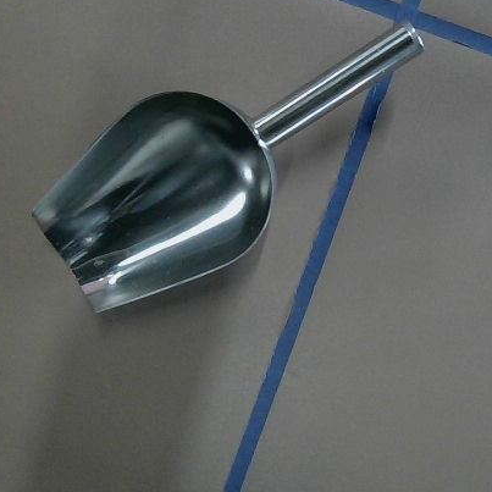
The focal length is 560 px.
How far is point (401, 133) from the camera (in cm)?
33.3
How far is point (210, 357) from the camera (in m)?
0.342
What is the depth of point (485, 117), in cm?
33.2
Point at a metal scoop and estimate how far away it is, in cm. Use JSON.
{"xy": [159, 193], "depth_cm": 30.8}
